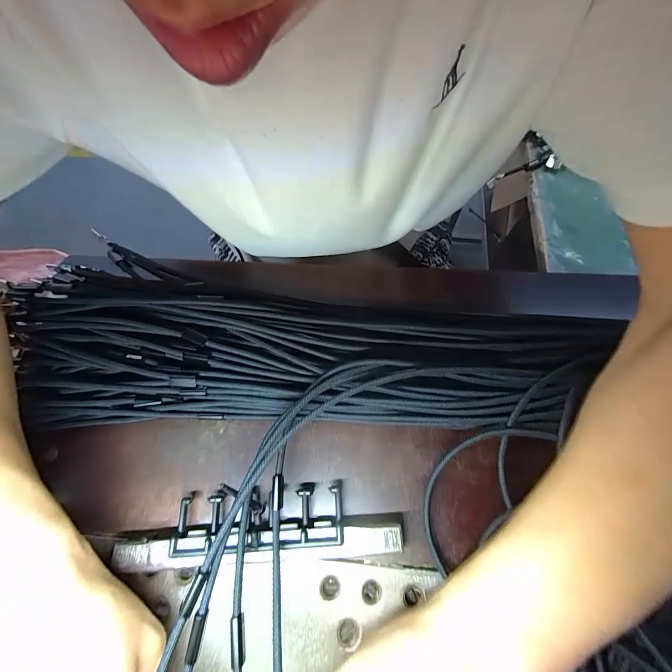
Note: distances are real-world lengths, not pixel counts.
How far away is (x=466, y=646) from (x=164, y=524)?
19.3cm

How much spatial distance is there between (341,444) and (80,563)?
159 millimetres

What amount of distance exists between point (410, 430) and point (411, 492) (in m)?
0.042

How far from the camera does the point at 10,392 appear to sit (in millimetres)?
195

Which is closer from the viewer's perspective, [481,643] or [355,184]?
[481,643]

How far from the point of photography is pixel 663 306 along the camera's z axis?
16.0 cm

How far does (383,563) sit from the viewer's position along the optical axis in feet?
0.670

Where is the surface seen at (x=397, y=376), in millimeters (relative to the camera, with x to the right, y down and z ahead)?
(40, 27, 208)

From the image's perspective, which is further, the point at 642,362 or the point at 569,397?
the point at 569,397

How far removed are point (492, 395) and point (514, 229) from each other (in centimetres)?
68.2

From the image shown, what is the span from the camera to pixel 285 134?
0.162 metres

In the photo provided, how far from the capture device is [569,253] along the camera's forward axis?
327 mm

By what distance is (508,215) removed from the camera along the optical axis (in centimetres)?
80.2

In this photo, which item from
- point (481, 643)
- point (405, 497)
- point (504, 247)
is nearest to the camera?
point (481, 643)

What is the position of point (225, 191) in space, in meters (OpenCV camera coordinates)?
(-0.071, -0.094, 0.204)

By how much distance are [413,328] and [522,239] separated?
621 mm

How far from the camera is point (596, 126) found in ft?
0.488

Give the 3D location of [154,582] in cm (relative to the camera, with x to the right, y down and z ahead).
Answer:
(-11.8, 16.0, 20.5)

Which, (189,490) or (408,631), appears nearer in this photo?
(408,631)

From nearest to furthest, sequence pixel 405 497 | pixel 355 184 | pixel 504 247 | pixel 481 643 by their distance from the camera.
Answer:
pixel 481 643 → pixel 355 184 → pixel 405 497 → pixel 504 247

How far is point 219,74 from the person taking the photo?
8.4cm

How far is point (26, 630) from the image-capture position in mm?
151

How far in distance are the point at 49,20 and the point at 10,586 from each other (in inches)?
10.33
